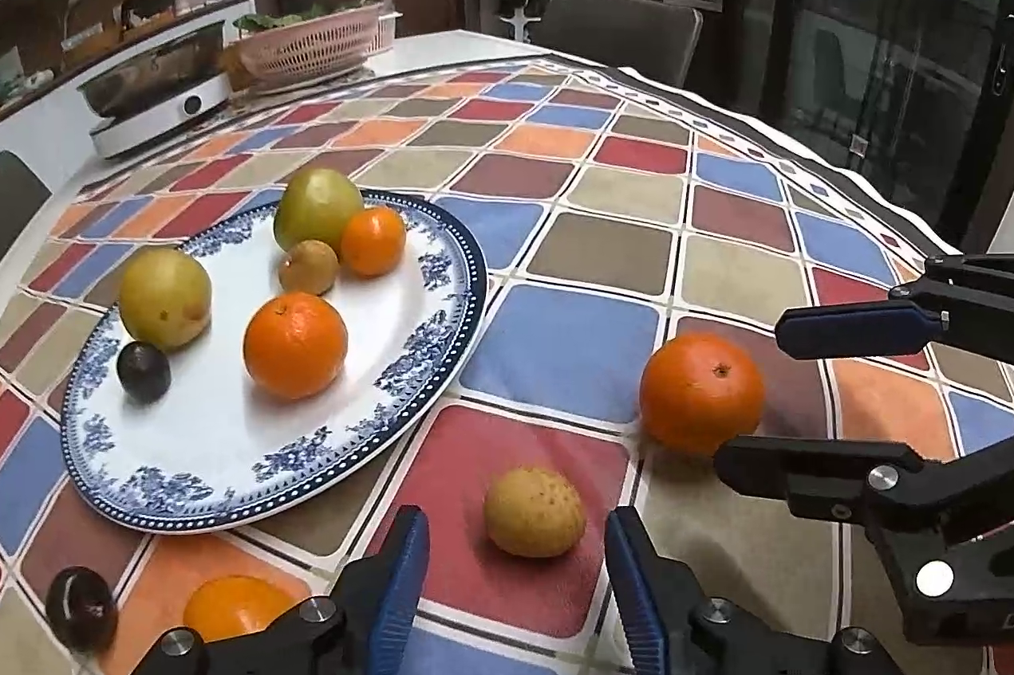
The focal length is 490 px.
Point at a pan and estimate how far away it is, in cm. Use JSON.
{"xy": [157, 91], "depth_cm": 45.1}
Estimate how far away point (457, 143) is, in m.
0.343
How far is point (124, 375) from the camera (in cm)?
16.0
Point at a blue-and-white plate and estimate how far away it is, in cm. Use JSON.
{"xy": [203, 500], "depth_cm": 13.3}
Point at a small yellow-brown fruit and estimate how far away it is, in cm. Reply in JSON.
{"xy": [533, 512], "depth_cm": 12.3}
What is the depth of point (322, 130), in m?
0.400
